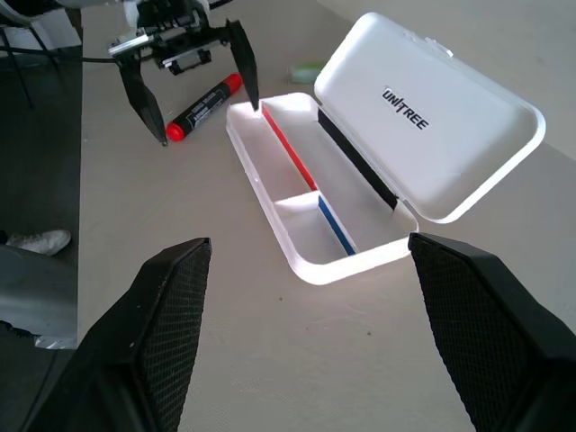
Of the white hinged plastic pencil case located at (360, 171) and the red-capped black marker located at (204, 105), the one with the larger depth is the red-capped black marker.
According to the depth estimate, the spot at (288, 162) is 29.4 cm from the camera.
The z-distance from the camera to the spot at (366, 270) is 23.0 cm.
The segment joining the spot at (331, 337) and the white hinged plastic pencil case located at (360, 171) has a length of 13.6 cm.
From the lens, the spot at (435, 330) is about 8.7 cm away.
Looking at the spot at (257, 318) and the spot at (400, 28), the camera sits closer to the spot at (257, 318).
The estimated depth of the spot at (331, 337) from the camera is 20.2 cm.
